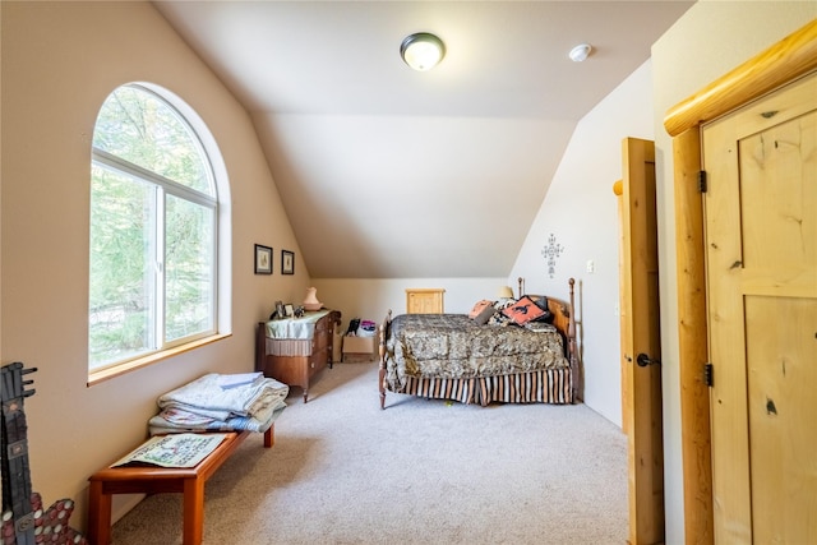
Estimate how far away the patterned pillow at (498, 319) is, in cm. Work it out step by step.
Endpoints: (488, 320), (512, 322)
Real size ≈ 27.5 cm
Size in pixels = √((512 − 488)² + (322 − 320)²) = 24 px
Focal length ≈ 300 px
Distance = focal length × real size / size in pixels = 300 × 27.5 / 24 = 343.8 cm
